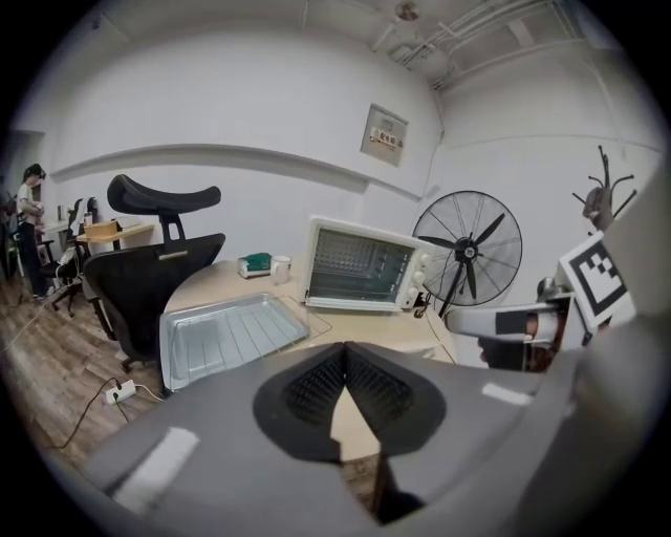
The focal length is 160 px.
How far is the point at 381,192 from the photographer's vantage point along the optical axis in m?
1.452

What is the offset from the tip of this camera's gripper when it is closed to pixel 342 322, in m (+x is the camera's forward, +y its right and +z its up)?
(0.327, 0.003, -0.105)

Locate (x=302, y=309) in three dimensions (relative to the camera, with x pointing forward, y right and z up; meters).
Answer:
(0.456, -0.108, -0.127)

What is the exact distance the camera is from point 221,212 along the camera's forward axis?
45.93 inches

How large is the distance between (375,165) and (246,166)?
1.151 meters

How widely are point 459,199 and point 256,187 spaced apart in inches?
61.07

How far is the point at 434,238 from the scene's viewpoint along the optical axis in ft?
3.153

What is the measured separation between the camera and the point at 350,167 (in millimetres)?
1246

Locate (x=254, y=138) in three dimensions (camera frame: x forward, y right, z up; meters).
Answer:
(0.953, -0.664, 1.013)

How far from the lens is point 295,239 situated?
4.704 ft

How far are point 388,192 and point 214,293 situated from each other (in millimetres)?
1611

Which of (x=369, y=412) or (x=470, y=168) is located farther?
(x=470, y=168)

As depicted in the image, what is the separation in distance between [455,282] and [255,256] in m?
1.269

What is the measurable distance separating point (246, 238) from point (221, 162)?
72.6cm

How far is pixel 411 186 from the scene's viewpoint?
145.6cm

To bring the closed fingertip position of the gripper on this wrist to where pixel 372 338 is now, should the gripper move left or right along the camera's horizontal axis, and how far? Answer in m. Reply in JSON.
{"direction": "right", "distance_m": 0.083}

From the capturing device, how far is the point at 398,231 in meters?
1.632

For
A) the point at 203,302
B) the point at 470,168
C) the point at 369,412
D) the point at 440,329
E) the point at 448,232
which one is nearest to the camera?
the point at 369,412

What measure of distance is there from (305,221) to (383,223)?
77.9 centimetres

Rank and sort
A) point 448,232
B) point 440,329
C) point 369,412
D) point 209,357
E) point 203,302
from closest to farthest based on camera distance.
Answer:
point 369,412
point 209,357
point 203,302
point 440,329
point 448,232

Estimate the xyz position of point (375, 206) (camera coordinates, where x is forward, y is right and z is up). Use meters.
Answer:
(1.486, 0.369, 0.608)

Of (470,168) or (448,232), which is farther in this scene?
(470,168)

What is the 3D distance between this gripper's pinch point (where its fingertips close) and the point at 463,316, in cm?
11.3

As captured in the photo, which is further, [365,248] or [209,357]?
[365,248]

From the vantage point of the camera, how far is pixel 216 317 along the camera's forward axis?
1.073ft

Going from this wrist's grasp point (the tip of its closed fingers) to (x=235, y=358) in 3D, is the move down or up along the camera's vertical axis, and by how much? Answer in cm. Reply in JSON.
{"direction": "down", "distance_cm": 12.2}

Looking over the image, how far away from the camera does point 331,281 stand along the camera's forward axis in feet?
1.691
